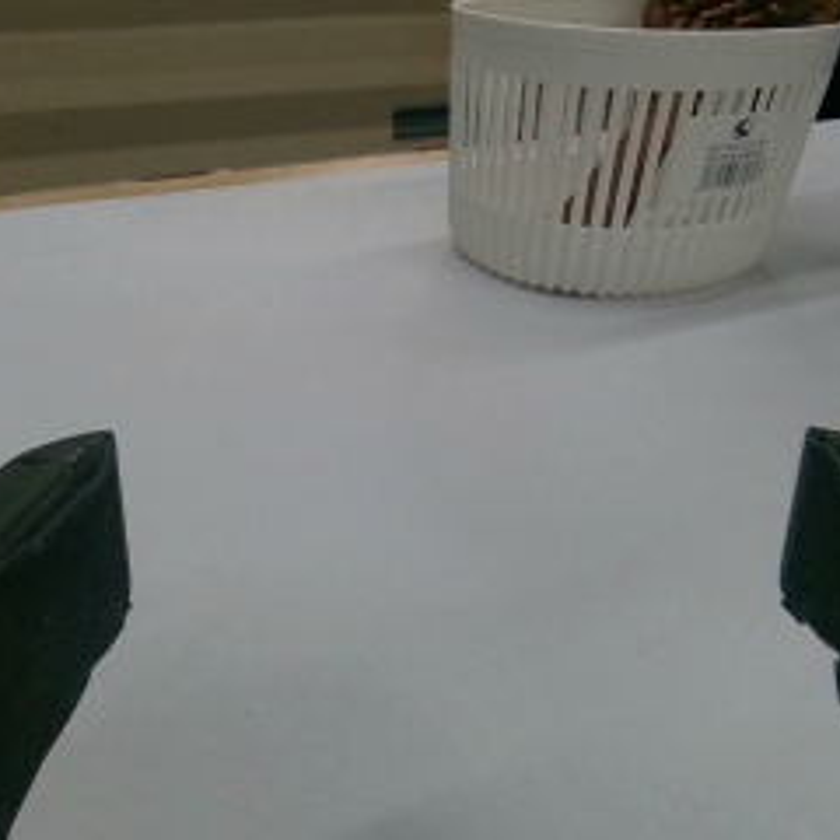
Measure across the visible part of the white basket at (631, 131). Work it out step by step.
Actual size ≈ 13.6 cm
Opposite edges: (453, 145), (800, 152)
Size in the image = √((800 − 453)² + (152 − 145)²) = 347 px
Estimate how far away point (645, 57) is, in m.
0.254
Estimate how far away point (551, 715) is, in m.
0.153
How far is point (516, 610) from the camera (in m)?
0.176
